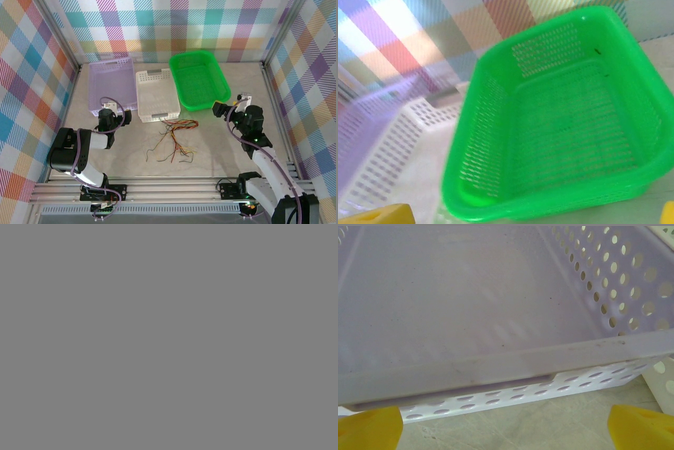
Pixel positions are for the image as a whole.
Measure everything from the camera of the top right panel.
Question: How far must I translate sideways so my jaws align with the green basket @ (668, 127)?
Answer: Right 11.9 cm.

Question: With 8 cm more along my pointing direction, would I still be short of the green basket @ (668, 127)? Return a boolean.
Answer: True

